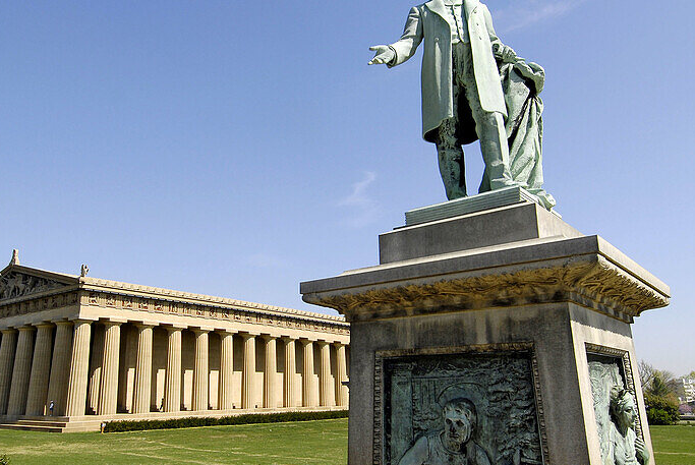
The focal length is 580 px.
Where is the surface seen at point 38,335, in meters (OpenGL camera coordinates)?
(-24.01, -7.99, -43.66)

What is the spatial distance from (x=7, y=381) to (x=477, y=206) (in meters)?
52.3

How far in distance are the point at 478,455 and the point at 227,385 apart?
47114 mm

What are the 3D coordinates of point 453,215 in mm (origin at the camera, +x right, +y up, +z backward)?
(905, 143, -5080)

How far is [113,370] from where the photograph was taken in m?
42.2

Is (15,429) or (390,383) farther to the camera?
(15,429)

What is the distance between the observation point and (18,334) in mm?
46781

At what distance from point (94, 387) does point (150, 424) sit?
7.44 metres

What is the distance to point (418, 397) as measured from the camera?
451cm

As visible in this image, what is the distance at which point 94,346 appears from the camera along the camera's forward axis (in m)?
45.0

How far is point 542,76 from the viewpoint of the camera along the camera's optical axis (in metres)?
5.90

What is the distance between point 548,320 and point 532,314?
0.12 metres

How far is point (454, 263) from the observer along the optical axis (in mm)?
4265

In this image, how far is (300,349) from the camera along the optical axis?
6018 cm

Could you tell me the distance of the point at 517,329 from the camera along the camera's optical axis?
13.7 feet

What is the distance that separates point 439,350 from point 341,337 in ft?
191

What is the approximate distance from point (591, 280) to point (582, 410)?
873 mm

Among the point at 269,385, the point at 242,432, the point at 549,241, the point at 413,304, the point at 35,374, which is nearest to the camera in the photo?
the point at 549,241

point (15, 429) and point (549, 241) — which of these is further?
point (15, 429)

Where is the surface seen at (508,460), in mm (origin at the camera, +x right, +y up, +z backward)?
(1098, -1568, -4005)

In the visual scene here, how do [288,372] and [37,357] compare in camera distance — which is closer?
[37,357]

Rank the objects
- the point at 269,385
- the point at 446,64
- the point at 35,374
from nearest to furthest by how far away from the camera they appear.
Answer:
the point at 446,64 < the point at 35,374 < the point at 269,385

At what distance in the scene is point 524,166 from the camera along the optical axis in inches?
220
